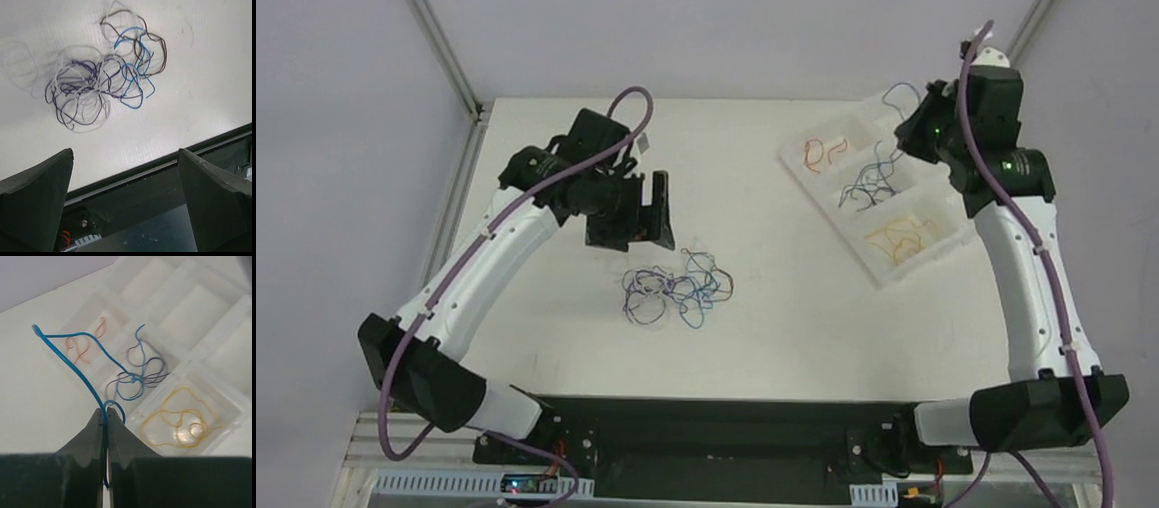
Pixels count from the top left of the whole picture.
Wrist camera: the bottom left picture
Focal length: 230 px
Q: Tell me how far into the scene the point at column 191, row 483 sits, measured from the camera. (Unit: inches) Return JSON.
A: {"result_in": 1.2}
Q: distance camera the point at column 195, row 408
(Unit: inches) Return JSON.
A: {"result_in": 17.2}
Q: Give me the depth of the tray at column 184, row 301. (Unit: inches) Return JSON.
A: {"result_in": 18.7}
